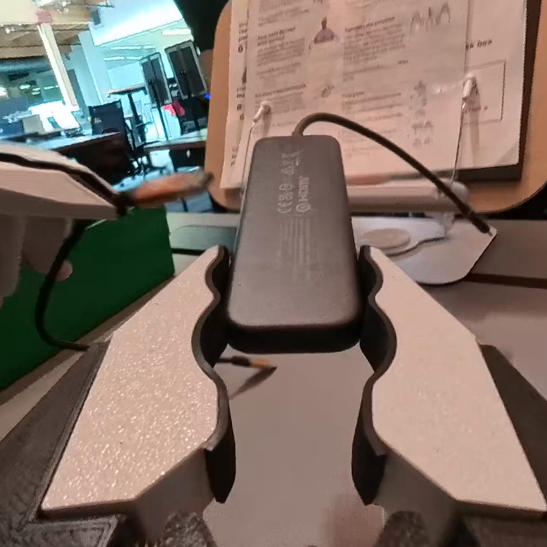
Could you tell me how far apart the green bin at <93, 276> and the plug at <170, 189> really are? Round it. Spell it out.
Twelve inches.

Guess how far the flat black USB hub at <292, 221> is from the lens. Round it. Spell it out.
Six inches.

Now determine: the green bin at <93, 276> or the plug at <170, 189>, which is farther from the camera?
The green bin.

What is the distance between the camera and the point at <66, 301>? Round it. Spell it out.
Seventeen inches.

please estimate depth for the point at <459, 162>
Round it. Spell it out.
Thirteen inches.

